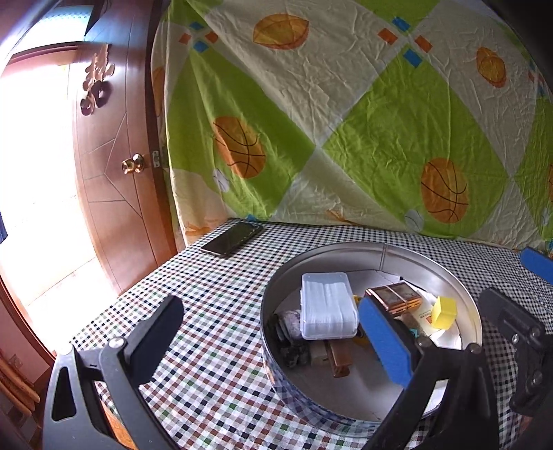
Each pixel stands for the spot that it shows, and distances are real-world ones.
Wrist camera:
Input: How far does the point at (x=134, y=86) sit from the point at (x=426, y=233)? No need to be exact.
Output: around 97 cm
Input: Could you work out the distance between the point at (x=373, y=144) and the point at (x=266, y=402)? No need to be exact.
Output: around 48 cm
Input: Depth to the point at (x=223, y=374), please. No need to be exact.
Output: around 19 cm
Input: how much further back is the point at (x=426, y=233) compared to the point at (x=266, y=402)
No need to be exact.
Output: around 28 cm
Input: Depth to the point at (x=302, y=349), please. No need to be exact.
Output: around 19 cm
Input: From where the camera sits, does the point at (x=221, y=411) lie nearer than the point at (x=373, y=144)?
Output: yes
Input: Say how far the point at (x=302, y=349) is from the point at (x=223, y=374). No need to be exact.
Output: around 9 cm
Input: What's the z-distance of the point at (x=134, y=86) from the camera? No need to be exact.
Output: around 44 cm
